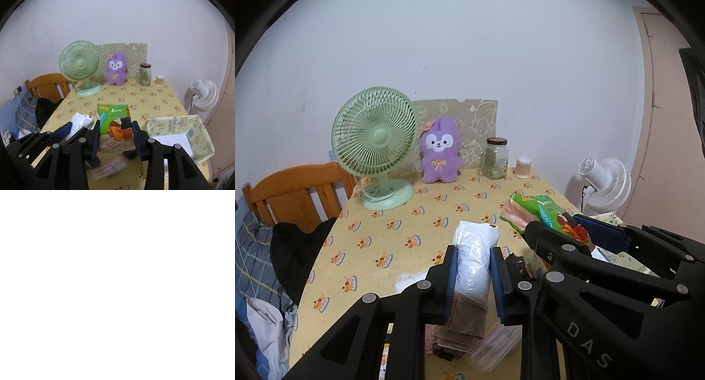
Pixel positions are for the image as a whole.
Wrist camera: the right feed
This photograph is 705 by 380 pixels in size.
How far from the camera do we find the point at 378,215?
0.44m

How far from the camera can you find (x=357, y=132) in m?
0.30

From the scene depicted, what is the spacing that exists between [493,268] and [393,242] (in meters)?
0.32

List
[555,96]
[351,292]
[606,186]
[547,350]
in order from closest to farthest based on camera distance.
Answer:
[547,350]
[351,292]
[555,96]
[606,186]

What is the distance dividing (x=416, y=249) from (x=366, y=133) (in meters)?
0.27

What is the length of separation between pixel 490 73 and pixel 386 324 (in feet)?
2.37

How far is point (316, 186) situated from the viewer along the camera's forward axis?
567mm

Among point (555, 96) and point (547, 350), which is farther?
point (555, 96)

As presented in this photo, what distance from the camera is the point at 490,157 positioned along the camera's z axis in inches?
23.98

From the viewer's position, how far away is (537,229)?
0.11m

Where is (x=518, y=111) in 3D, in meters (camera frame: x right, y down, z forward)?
(0.185, -0.370, 0.634)

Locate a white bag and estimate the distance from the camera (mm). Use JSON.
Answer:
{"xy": [474, 260], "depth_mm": 113}

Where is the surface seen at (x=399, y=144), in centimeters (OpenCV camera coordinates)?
(-17.5, -14.4, 39.5)

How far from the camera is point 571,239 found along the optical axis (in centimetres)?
8.9

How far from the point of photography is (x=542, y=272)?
258 mm

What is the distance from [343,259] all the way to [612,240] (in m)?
0.43

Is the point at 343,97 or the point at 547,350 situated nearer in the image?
the point at 547,350

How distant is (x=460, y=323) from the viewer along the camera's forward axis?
0.09 m
